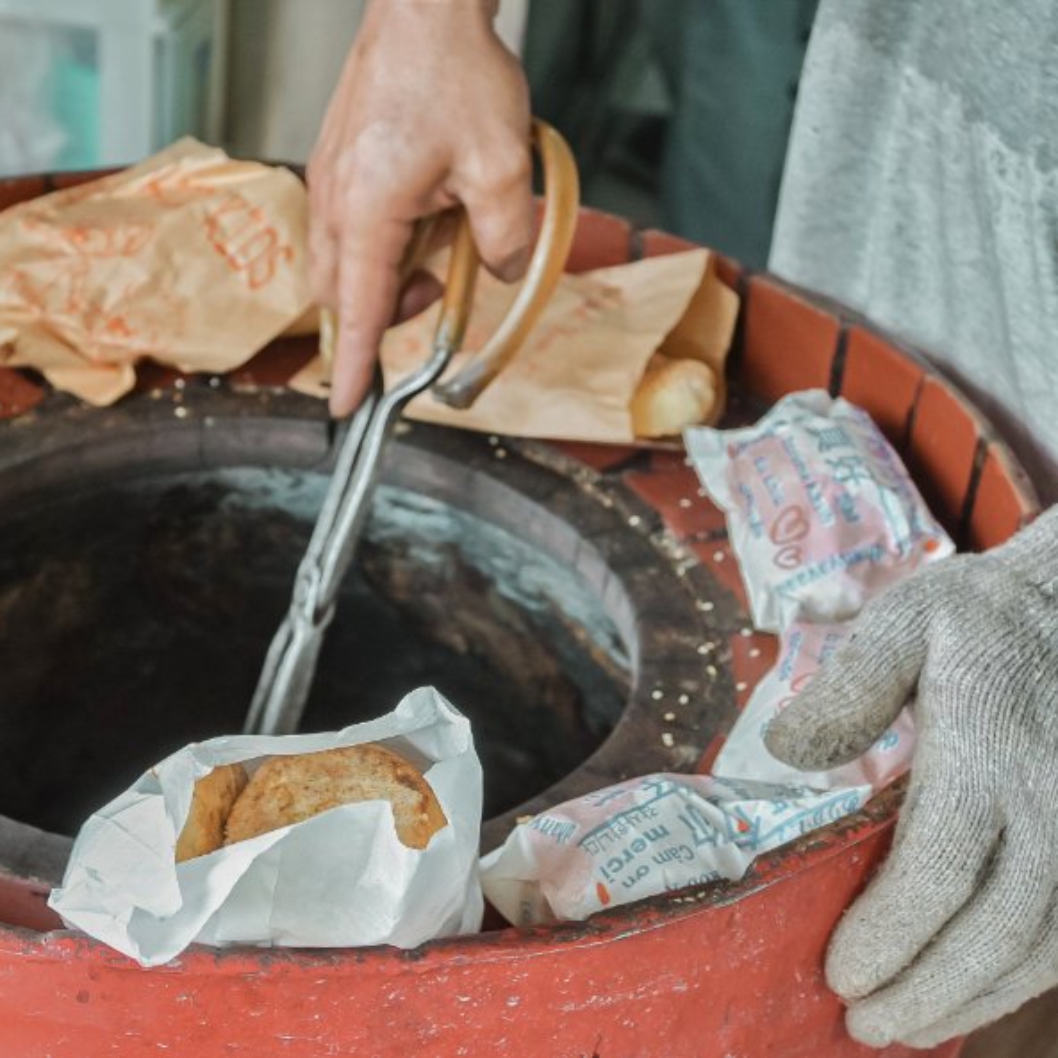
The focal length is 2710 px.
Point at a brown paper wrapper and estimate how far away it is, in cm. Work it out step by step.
Location: (577, 350)
Edge pixels: (298, 389), (737, 311)
Span in pixels = √((737 - 298)² + (389 - 311)²) = 446 px
Real span ≈ 21.7 cm
Depth = focal length · real span / span in pixels = 2710 · 21.7 / 446 = 131.9 cm
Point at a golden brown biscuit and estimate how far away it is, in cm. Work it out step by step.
Location: (332, 789)
Edge pixels: (238, 798), (434, 791)
Span in pixels = √((434 - 238)² + (798 - 791)²) = 196 px
Real span ≈ 7.2 cm
Depth = focal length · real span / span in pixels = 2710 · 7.2 / 196 = 99.6 cm
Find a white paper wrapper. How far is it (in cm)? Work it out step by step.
Location: (286, 862)
Edge pixels: (50, 894), (479, 819)
Span in pixels = √((479 - 50)² + (894 - 819)²) = 436 px
Real span ≈ 15.1 cm
Depth = focal length · real span / span in pixels = 2710 · 15.1 / 436 = 93.9 cm
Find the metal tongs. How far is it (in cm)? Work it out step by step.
Location: (379, 421)
Edge pixels: (245, 727), (566, 143)
Span in pixels = √((566 - 245)² + (727 - 143)²) = 666 px
Real span ≈ 30.1 cm
Depth = focal length · real span / span in pixels = 2710 · 30.1 / 666 = 122.5 cm
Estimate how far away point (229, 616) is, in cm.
141.2
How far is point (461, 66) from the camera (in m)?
1.157
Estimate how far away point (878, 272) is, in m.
1.296
